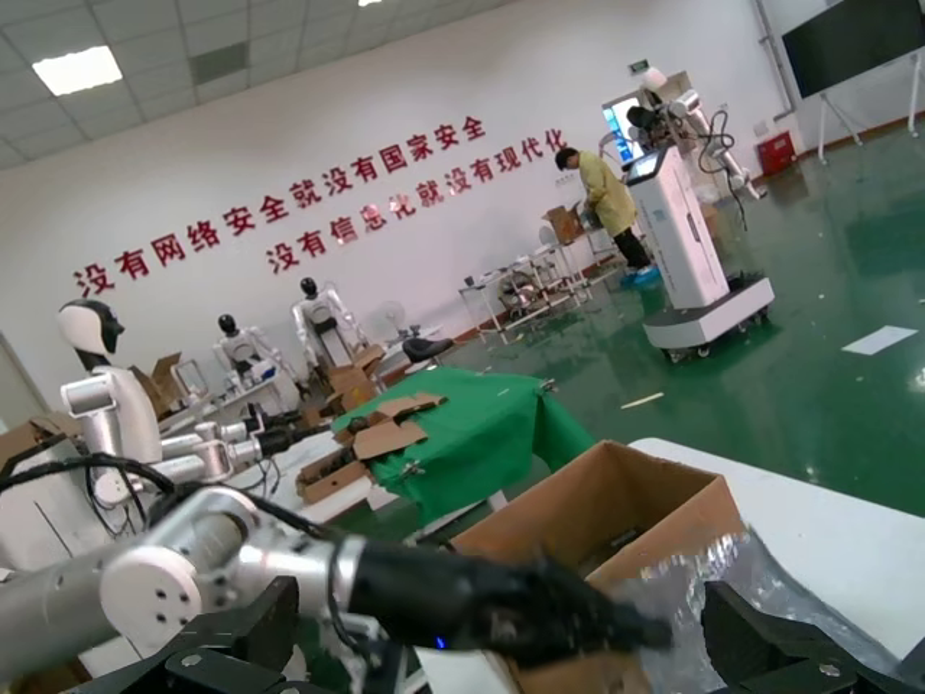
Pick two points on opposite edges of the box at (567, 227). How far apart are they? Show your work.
Physical span ≈ 38.2 cm
Edge pixels: (555, 208), (575, 238)
Span in pixels = √((575 − 555)² + (238 − 208)²) = 36 px
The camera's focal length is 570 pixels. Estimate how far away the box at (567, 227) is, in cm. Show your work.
Depth = focal length × physical span ÷ span in pixels = 570 × 38.2 ÷ 36 = 604.8 cm
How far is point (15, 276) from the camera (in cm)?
503.2
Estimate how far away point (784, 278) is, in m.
3.915
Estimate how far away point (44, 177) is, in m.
5.117
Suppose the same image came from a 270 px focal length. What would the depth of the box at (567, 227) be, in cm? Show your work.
Depth = focal length × physical span ÷ span in pixels = 270 × 38.2 ÷ 36 = 286.5 cm
